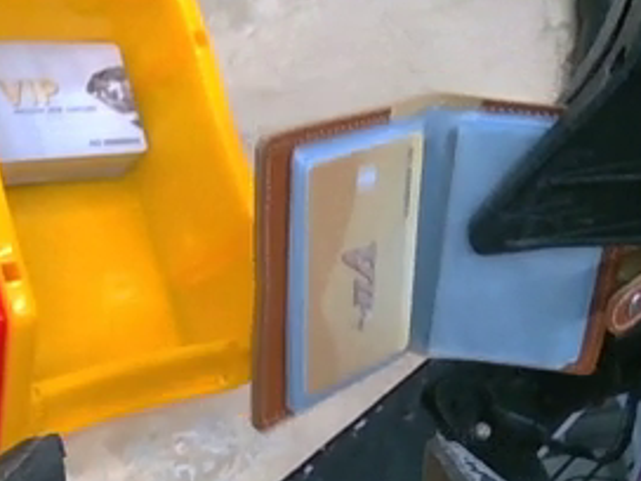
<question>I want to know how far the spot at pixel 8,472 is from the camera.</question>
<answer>Around 0.120 m.</answer>
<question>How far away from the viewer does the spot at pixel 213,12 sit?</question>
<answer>Around 0.510 m.</answer>
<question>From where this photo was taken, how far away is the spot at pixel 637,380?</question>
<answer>Around 0.465 m.</answer>
